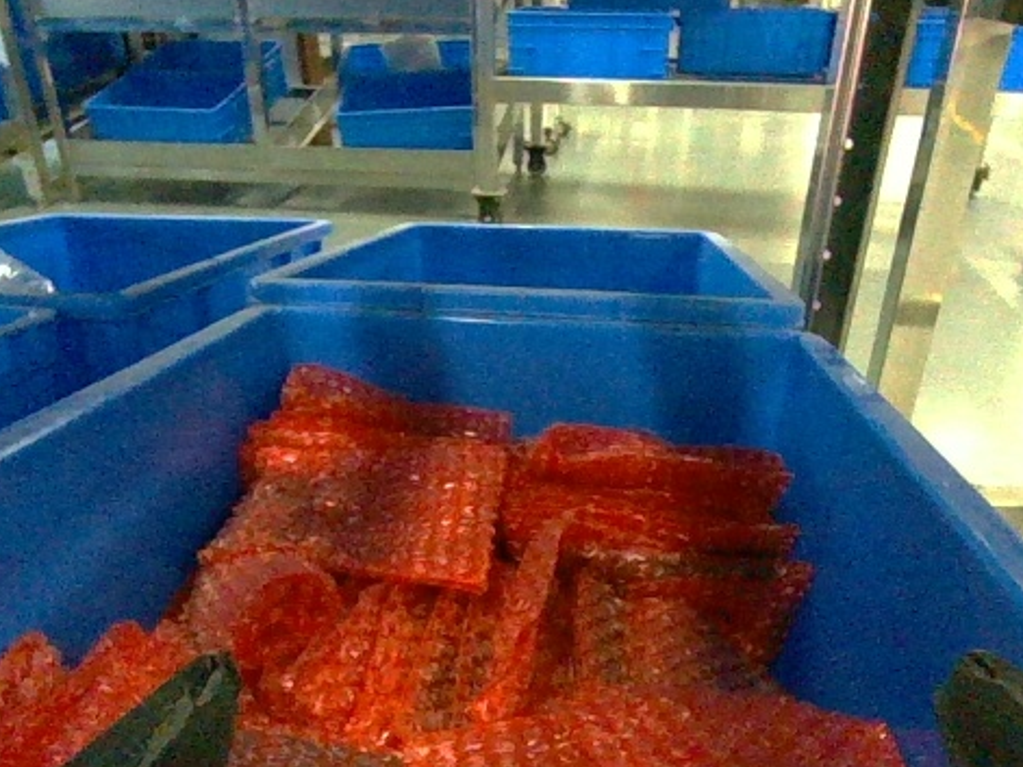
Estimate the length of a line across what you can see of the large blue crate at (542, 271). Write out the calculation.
Physical size ≈ 34.8 cm
Edges: (303, 262), (777, 280)
Apparent size = √((777 - 303)² + (280 - 262)²) = 474 px
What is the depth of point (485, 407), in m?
0.550
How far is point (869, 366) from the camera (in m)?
0.816
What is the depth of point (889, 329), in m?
0.775
